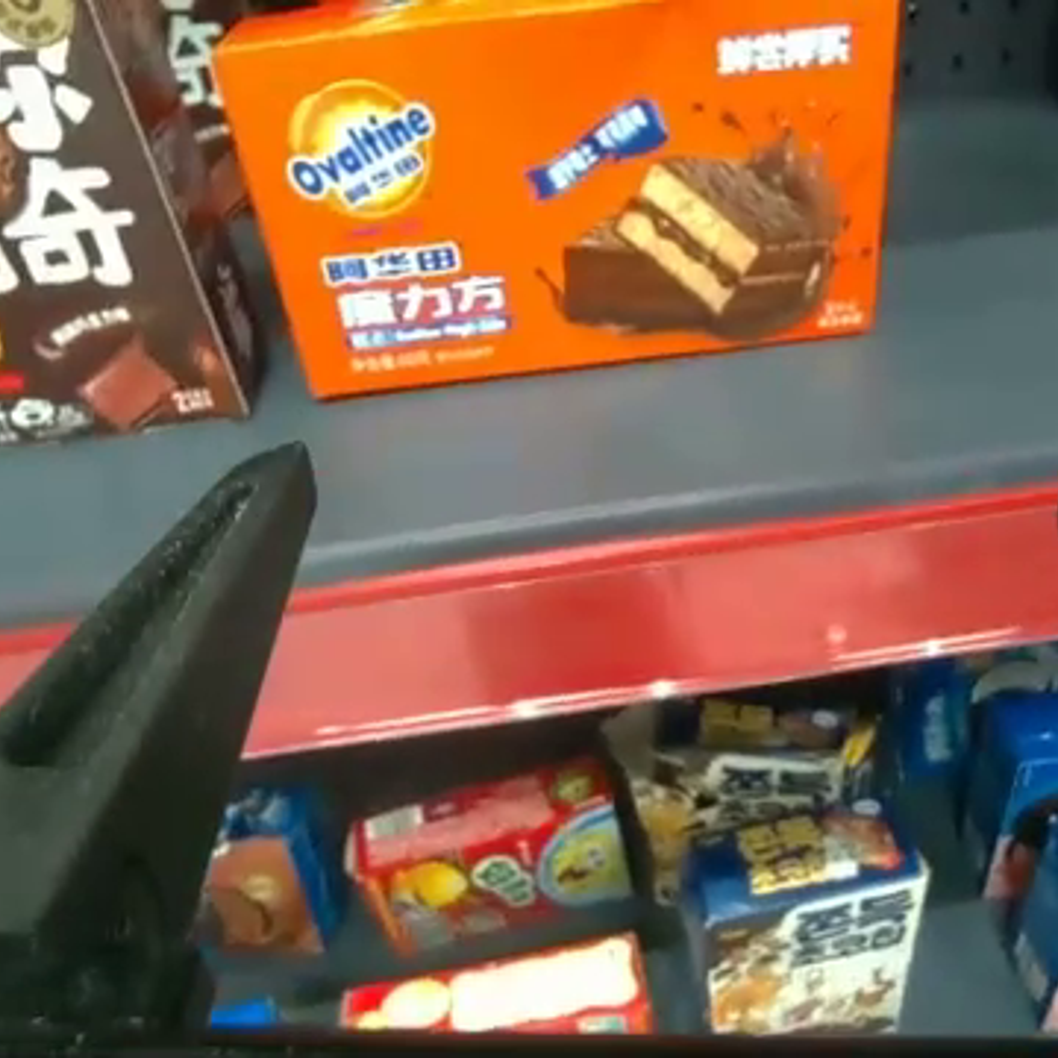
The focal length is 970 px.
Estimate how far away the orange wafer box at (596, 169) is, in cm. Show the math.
Physical size ≈ 17.0 cm
Edges: (258, 207), (888, 137)
Size in pixels = √((888 − 258)² + (207 − 137)²) = 634 px
Depth = focal length × physical size / size in pixels = 970 × 17.0 / 634 = 26.0 cm
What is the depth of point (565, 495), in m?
0.250
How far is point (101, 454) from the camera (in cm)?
28.8
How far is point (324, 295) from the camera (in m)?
0.272
